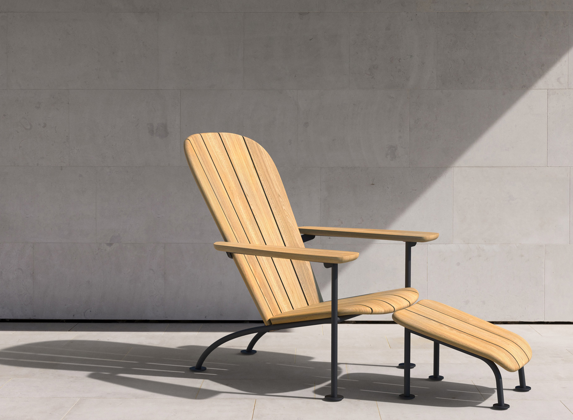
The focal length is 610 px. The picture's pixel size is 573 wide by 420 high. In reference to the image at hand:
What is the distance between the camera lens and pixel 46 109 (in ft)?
13.6

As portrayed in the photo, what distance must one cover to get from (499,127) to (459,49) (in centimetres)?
59

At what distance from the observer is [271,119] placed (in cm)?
414

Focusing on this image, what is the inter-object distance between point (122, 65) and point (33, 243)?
137 centimetres

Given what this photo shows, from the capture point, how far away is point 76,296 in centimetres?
421

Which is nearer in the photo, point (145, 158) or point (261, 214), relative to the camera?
point (261, 214)

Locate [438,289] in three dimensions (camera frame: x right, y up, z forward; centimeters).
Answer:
(104, -54, 416)

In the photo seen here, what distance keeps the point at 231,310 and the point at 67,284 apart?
115 cm

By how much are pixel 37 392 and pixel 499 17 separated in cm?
358

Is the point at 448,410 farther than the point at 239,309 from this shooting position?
No

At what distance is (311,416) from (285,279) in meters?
0.81

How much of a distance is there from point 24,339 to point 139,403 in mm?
1467

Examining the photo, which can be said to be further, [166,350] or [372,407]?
[166,350]

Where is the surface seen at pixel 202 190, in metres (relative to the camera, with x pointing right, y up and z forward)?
(-0.40, 0.09, 2.88)

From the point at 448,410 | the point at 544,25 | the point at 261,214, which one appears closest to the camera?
the point at 448,410

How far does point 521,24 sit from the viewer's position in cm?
408

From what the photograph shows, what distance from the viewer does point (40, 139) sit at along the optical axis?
13.6ft

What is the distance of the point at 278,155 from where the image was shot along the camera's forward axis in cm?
414

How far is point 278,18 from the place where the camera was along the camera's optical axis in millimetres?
4111

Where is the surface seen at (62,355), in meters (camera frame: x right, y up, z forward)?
(-1.24, -0.81, 3.38)

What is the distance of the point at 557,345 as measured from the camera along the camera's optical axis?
142 inches

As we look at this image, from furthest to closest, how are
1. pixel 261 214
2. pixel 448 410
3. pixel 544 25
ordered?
1. pixel 544 25
2. pixel 261 214
3. pixel 448 410

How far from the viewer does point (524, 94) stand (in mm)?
4105
